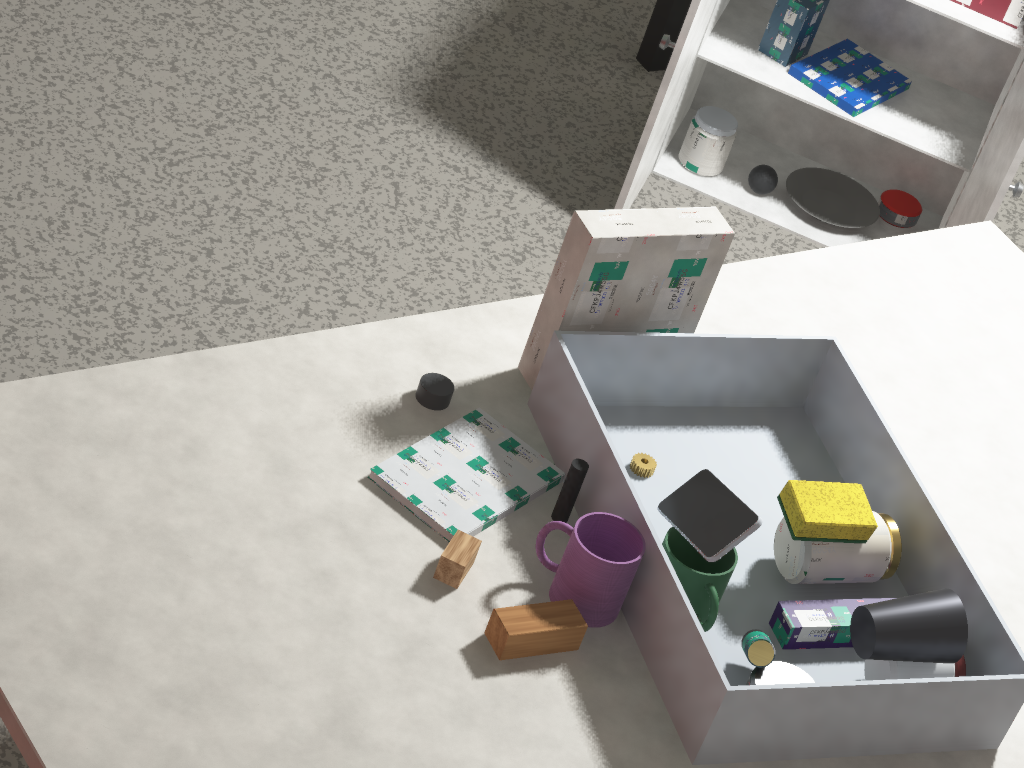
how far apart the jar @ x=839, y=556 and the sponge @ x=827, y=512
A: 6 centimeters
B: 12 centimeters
A
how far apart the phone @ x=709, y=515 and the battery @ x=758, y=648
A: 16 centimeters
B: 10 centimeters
A
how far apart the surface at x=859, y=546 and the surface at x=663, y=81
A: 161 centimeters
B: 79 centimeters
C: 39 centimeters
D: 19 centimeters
A
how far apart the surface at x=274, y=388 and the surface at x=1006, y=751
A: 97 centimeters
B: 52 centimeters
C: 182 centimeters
A
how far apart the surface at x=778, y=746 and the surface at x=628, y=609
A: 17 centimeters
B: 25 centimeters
B
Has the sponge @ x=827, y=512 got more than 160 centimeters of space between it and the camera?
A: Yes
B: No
A
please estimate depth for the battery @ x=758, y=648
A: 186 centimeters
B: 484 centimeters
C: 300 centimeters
C
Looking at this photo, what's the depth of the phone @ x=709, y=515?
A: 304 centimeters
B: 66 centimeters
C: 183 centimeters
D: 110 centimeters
A
